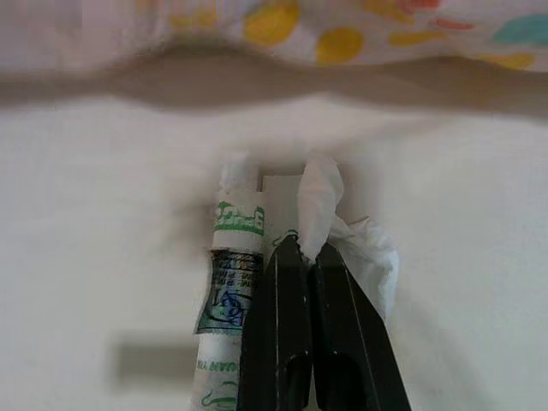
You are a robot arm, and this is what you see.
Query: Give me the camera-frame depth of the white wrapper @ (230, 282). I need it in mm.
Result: Approximately 95 mm
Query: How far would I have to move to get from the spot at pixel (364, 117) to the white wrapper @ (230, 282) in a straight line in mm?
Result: Approximately 81 mm
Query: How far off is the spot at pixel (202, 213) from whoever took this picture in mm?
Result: Approximately 131 mm
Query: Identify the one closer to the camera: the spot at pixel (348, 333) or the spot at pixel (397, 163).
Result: The spot at pixel (348, 333)
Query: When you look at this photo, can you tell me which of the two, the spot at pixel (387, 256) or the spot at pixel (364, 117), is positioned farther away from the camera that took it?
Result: The spot at pixel (364, 117)
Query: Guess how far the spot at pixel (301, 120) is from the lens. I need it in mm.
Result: Approximately 135 mm
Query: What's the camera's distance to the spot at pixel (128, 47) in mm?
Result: Approximately 130 mm
